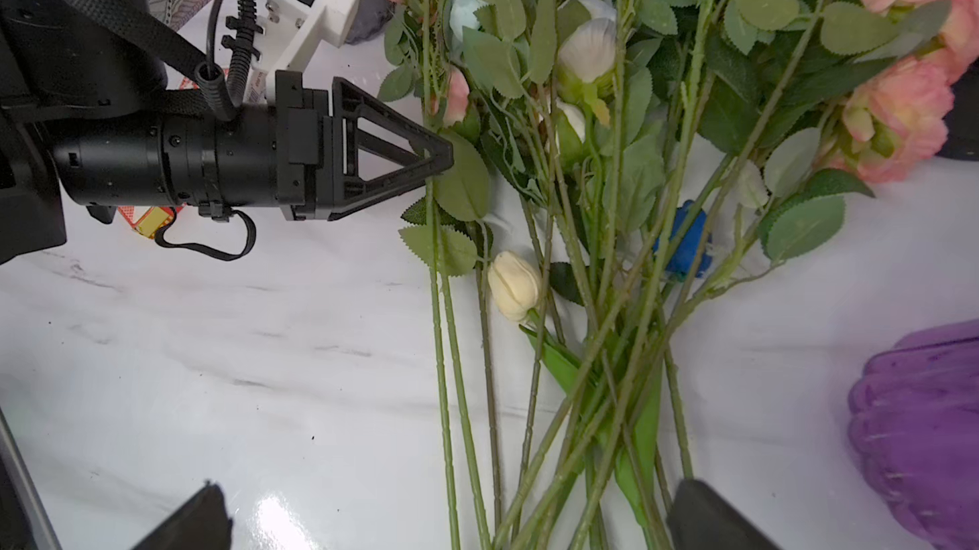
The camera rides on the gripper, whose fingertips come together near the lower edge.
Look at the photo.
Q: Under 12 cm from my fingertips to the white bud at pixel (512, 277)?
A: no
Q: Relative to the gripper, how far over to the left or right is the blue bloom at pixel (686, 250)? Give it in centimetres. No need to be exact. Just the number. Positive means right.
A: 14
Q: Camera-to-blue bloom at pixel (686, 250) range? Give it in centimetres. No need to be exact. Just the number.
A: 27
